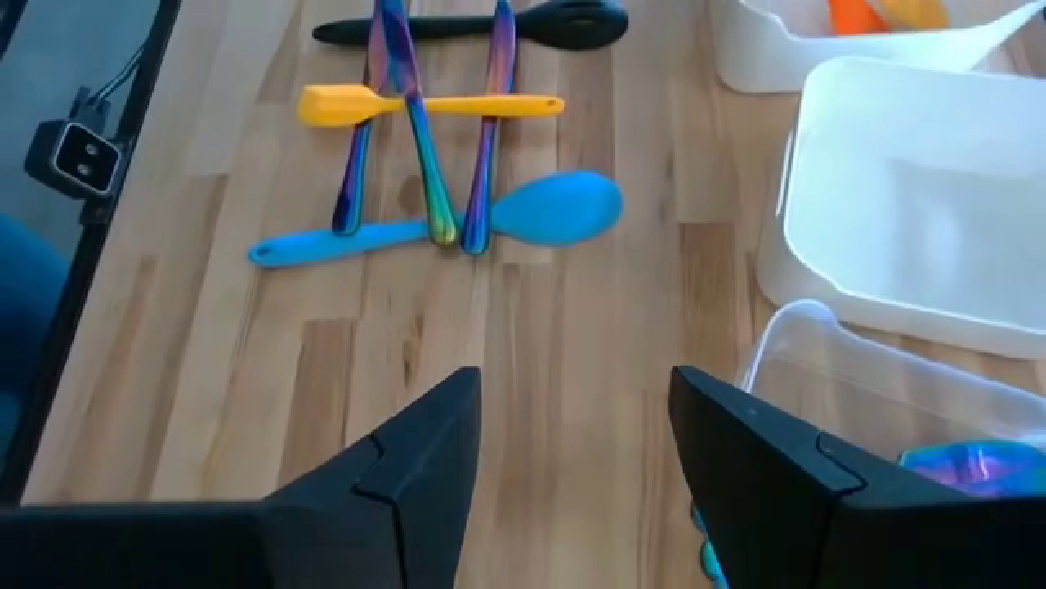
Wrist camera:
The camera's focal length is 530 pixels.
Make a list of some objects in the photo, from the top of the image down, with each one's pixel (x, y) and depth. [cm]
white plastic bin: [760, 46], 35.3 cm
iridescent metal knife: [502, 53], 42.3 cm
yellow spatula: [319, 105], 40.3 cm
white plastic bin: [911, 200], 35.5 cm
blue spoon: [554, 210], 37.8 cm
iridescent metal knife: [345, 220], 38.2 cm
iridescent metal knife: [443, 231], 37.7 cm
clear plastic bin: [885, 401], 31.9 cm

